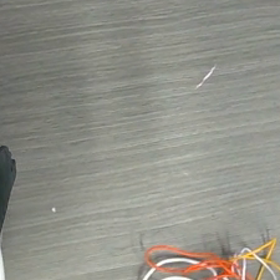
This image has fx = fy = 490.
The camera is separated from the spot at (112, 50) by 383 mm.
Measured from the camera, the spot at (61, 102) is 384 mm away.
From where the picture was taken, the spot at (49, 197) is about 390 mm away.
